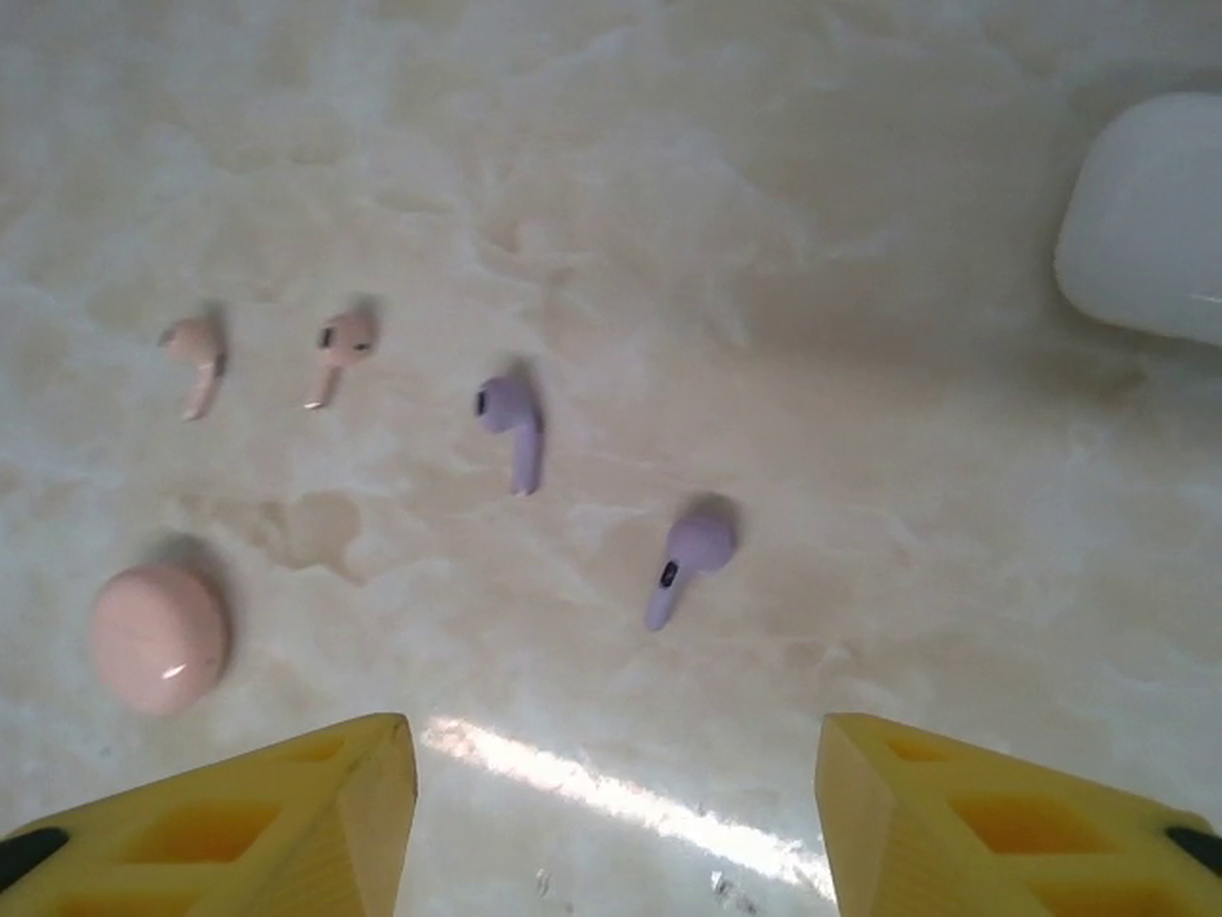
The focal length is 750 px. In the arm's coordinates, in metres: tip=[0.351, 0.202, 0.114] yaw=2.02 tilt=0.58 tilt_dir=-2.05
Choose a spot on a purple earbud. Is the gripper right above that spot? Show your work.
Purple earbud: pixel (701, 543)
Going straight down, the gripper lands at: (761, 606)
Offset right in the image: about -0.012 m
Offset up in the image: about 0.016 m
Image right, in the arm's axes = (cos(yaw), sin(yaw)) = (cos(2.02), sin(2.02)) = (-0.434, 0.901)
Image up, in the arm's axes = (-sin(yaw), cos(yaw)) = (-0.901, -0.434)
Move = offset right * image right + offset up * image up = -0.012 * (-0.434, 0.901) + 0.016 * (-0.901, -0.434) = (-0.009, -0.018) m
New position = tip + move = (0.351, 0.202) + (-0.009, -0.018) = (0.342, 0.184) m
Distance to move = sqrt((-0.009)^2 + (-0.018)^2) = 0.02012 m
Lined up (within 0.02 m)? 0.02012 >= 0.02, so no
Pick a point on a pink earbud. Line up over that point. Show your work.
Pink earbud: pixel (350, 335)
Going straight down, the gripper lands at: (761, 606)
Offset right in the image: about -0.116 m
Offset up in the image: about 0.073 m
Image right, in the arm's axes = (cos(yaw), sin(yaw)) = (cos(2.02), sin(2.02)) = (-0.434, 0.901)
Image up, in the arm's axes = (-sin(yaw), cos(yaw)) = (-0.901, -0.434)
Move = offset right * image right + offset up * image up = -0.116 * (-0.434, 0.901) + 0.073 * (-0.901, -0.434) = (-0.015, -0.136) m
New position = tip + move = (0.351, 0.202) + (-0.015, -0.136) = (0.336, 0.066) m
Distance to move = sqrt((-0.015)^2 + (-0.136)^2) = 0.137 m
Already lined up (within 0.02 m)? 0.137 >= 0.02, so no
